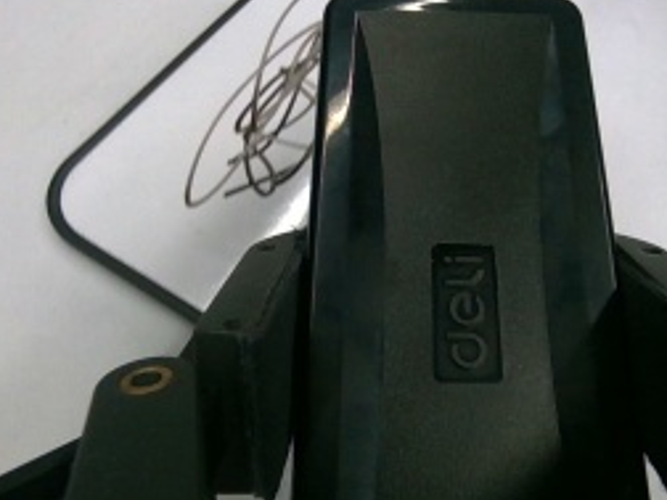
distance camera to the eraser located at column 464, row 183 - 0.08m.
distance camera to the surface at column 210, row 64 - 0.19m.
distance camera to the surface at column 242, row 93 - 0.18m.
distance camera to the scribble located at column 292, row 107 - 0.18m.
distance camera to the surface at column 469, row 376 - 0.07m.
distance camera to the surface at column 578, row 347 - 0.07m.
